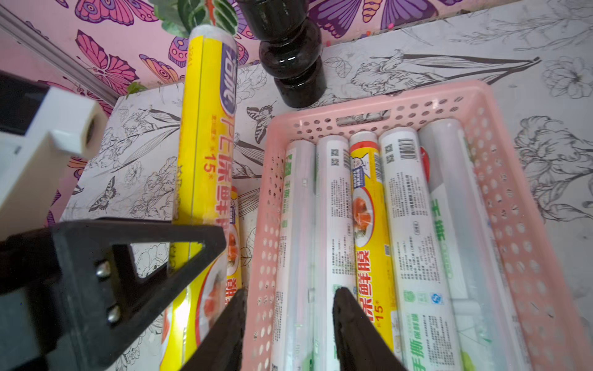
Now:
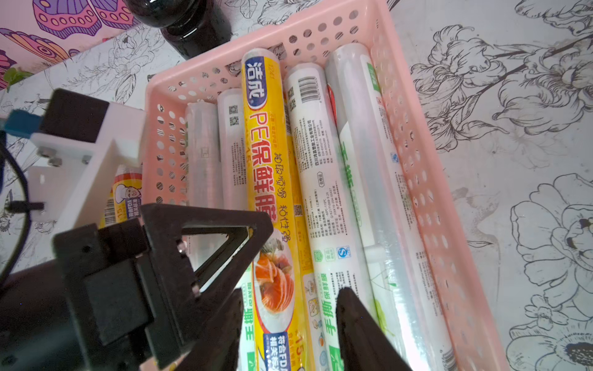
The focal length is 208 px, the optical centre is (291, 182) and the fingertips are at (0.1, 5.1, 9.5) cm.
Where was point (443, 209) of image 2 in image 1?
[552, 281]
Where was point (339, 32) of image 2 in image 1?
[441, 109]
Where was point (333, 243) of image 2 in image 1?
[426, 288]
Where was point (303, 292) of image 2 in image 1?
[390, 327]
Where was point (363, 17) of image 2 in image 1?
[467, 102]
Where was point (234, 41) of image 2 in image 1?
[350, 102]
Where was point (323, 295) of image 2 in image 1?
[413, 334]
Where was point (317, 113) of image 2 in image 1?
[414, 170]
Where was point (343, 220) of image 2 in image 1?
[436, 269]
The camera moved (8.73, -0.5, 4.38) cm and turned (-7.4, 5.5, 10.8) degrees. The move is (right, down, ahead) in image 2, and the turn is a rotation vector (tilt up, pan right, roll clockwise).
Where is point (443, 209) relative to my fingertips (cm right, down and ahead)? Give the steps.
Match in image 1: (552, 281)
Lens distortion: small
With the camera's turn undone = (552, 281) rotated by (7.4, -5.5, -10.8) degrees = (508, 201)
Disparity in x = 508 - 443 = 65 px
Pixels from centre = 508 - 291 = 217 px
Depth = (focal length * move right - pixels from centre * move ahead) / disparity = (208 * 8.73 - 217 * 4.38) / 65 = (1815.84 - 950.46) / 65 = 865.38 / 65 = 13.3 cm
Right of the camera ~ 9.8 cm
Down from the camera ~ 1.6 cm
From the fingertips = (right, down, depth) - fingertips = (9.8, 1.6, 13.3) - (0.1, 5.1, 9.5) = (9.7, -3.5, 3.8) cm
Between the fingers? no
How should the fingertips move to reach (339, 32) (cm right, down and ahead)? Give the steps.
Match in image 1: (441, 109)
Lens distortion: small
With the camera's turn undone = (441, 109) rotated by (7.4, -5.5, -10.8) degrees = (402, 57)
Disparity in x = 402 - 339 = 63 px
Pixels from centre = 402 - 291 = 111 px
Depth = (focal length * move right - pixels from centre * move ahead) / disparity = (208 * 8.73 - 111 * 4.38) / 63 = (1815.84 - 486.18) / 63 = 1329.66 / 63 = 21.1 cm
Right of the camera ~ 4.9 cm
Down from the camera ~ -14.2 cm
From the fingertips = (right, down, depth) - fingertips = (4.9, -14.2, 21.1) - (0.1, 5.1, 9.5) = (4.8, -19.3, 11.6) cm
Between the fingers? no
